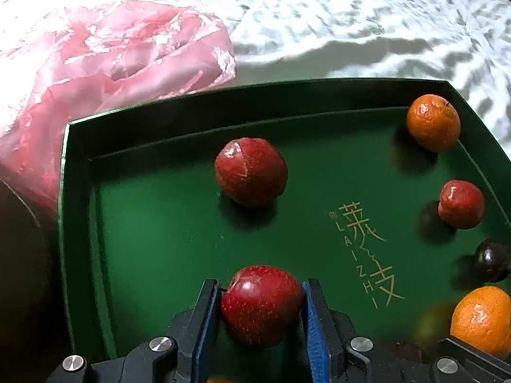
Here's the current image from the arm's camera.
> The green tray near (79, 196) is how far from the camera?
13.6 centimeters
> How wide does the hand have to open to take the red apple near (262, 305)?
2.8 centimeters
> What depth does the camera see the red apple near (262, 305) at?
10.2 centimeters
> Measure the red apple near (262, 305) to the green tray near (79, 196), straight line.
11.0 centimeters
